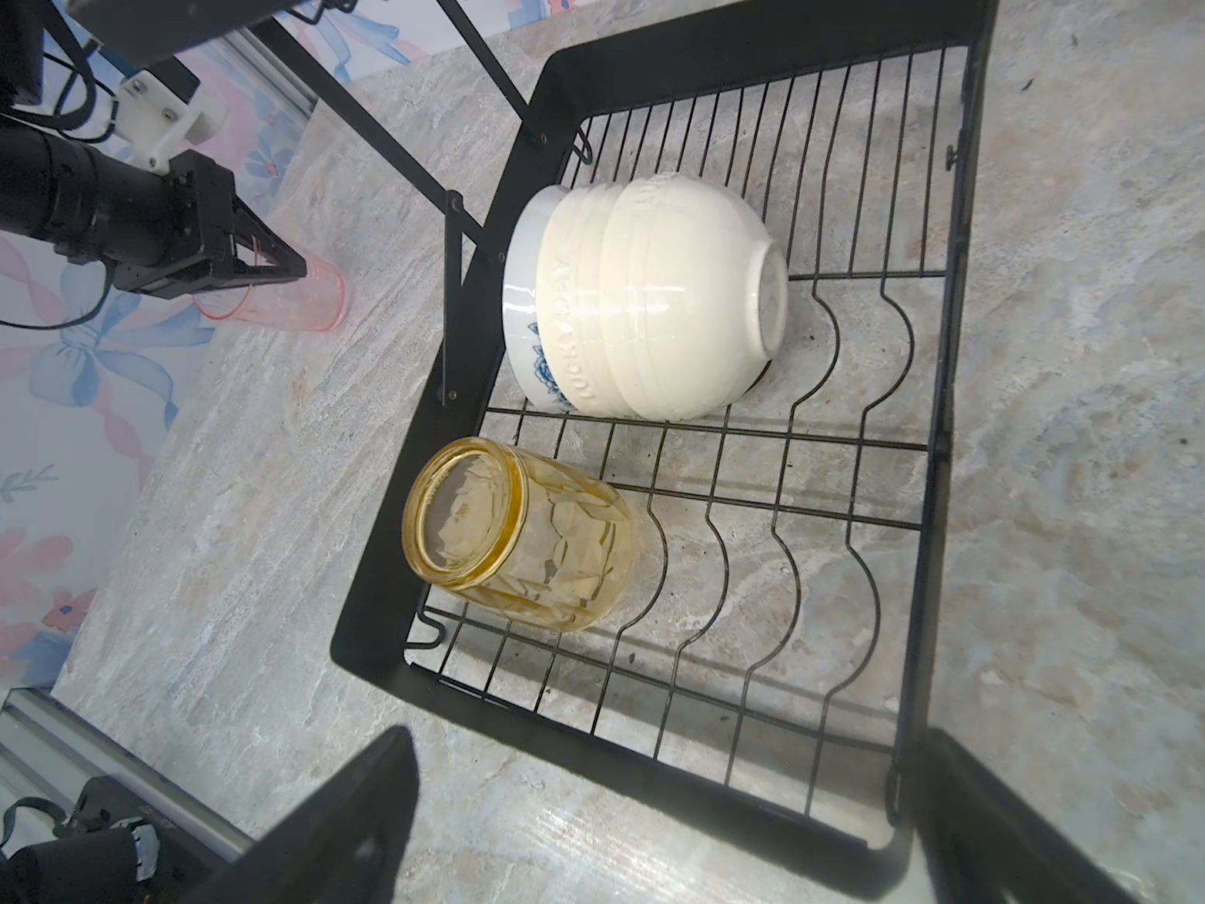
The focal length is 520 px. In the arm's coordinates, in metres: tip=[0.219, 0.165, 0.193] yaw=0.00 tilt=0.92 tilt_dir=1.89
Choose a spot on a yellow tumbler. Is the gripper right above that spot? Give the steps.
Yellow tumbler: pixel (516, 535)
Where the gripper would land: (799, 711)
Gap right in the image ≈ -0.091 m
Gap up in the image ≈ 0.066 m
Image right, in the arm's axes = (cos(yaw), sin(yaw)) = (cos(0.00), sin(0.00)) = (1.000, 0.000)
Image up, in the arm's axes = (-sin(yaw), cos(yaw)) = (0.000, 1.000)
Move = gap right * image right + gap up * image up = -0.091 * (1.000, 0.000) + 0.066 * (0.000, 1.000) = (-0.091, 0.066) m
New position = tip + move = (0.219, 0.165) + (-0.091, 0.066) = (0.128, 0.231) m
Length of the move = sqrt((-0.091)^2 + 0.066^2) = 0.112 m
Lined up (within 0.02 m)? 0.112 >= 0.02, so no
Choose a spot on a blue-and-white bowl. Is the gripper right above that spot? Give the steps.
Blue-and-white bowl: pixel (527, 319)
Where the gripper would land: (799, 711)
Gap right in the image ≈ -0.094 m
Gap up in the image ≈ 0.164 m
Image right, in the arm's axes = (cos(yaw), sin(yaw)) = (cos(0.00), sin(0.00)) = (1.000, 0.000)
Image up, in the arm's axes = (-sin(yaw), cos(yaw)) = (0.000, 1.000)
Move = gap right * image right + gap up * image up = -0.094 * (1.000, 0.000) + 0.164 * (0.000, 1.000) = (-0.094, 0.164) m
New position = tip + move = (0.219, 0.165) + (-0.094, 0.164) = (0.125, 0.329) m
Length of the move = sqrt((-0.094)^2 + 0.164^2) = 0.189 m
Lined up (within 0.02 m)? 0.189 >= 0.02, so no
